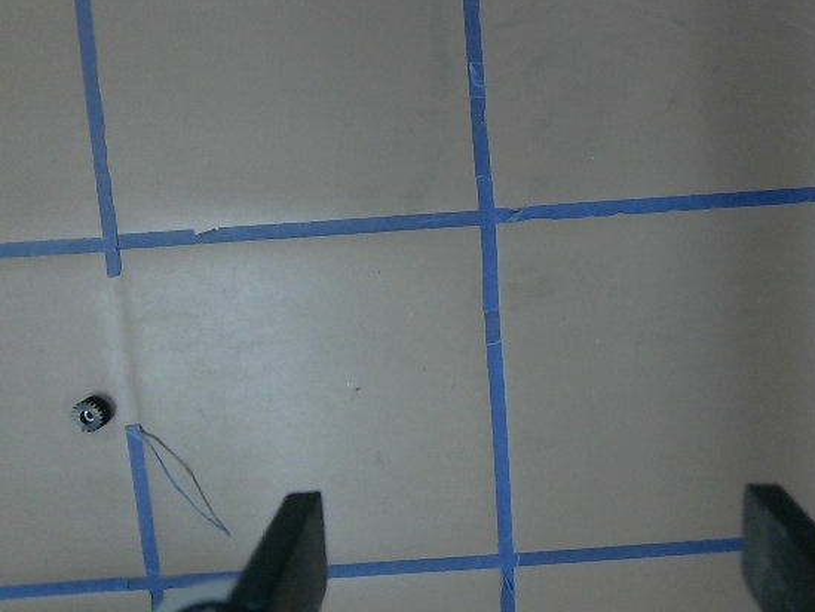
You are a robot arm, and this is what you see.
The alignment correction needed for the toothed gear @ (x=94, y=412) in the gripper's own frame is 26.7 cm left and 7.8 cm down.
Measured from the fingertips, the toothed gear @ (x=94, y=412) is 40.0 cm away.
